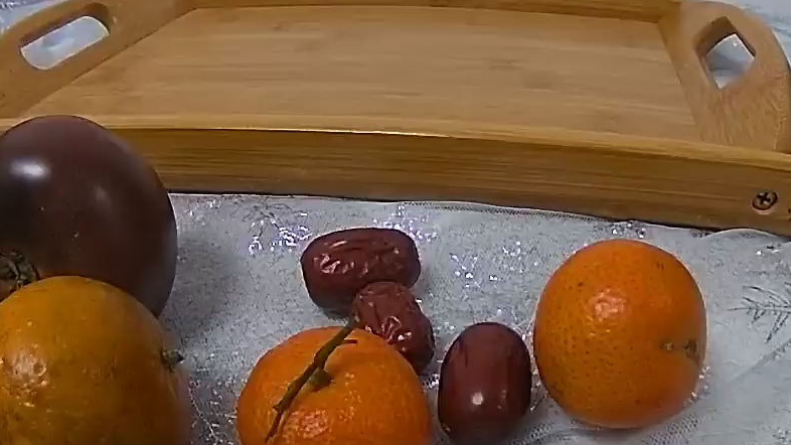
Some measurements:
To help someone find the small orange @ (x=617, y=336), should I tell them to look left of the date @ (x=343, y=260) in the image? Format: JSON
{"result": "no"}
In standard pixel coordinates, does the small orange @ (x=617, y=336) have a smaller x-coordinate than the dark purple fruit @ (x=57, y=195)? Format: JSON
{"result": "no"}
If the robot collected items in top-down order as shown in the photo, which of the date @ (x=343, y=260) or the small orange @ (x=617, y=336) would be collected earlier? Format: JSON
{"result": "the date"}
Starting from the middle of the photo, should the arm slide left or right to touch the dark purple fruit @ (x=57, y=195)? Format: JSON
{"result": "left"}
